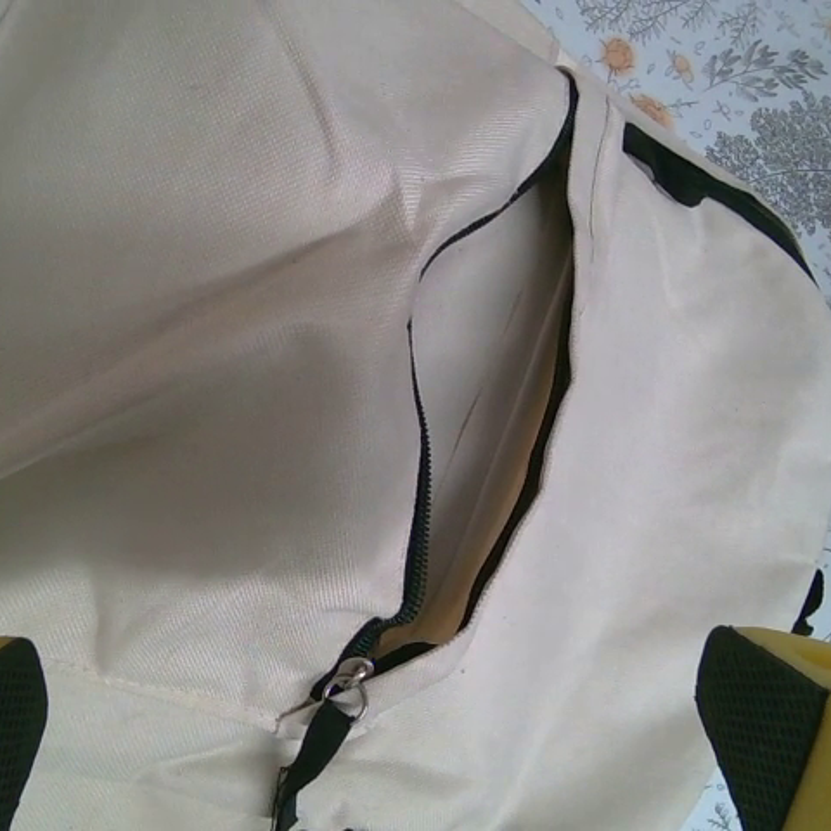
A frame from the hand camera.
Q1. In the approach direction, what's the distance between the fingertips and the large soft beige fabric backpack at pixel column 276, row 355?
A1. approximately 91 millimeters

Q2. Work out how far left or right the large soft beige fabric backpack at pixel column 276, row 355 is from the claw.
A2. left 23 millimeters

